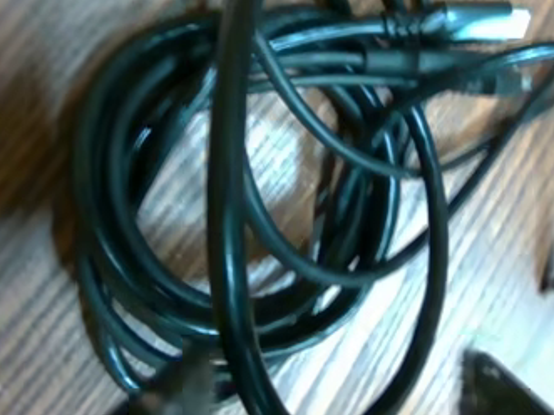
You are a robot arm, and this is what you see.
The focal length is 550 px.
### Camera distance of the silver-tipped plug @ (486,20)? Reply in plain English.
Its depth is about 138 mm.

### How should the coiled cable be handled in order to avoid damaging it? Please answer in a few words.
Gently, without sharp bends or kinks.

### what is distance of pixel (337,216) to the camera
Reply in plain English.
Roughly 149 mm.

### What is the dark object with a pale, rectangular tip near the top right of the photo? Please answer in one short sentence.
It is a plug at the end of a cable.

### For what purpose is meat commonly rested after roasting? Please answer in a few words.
To help it retain its juices.

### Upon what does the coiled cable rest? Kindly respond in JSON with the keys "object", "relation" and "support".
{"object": "coiled cable", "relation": "on", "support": "wood-grained surface"}

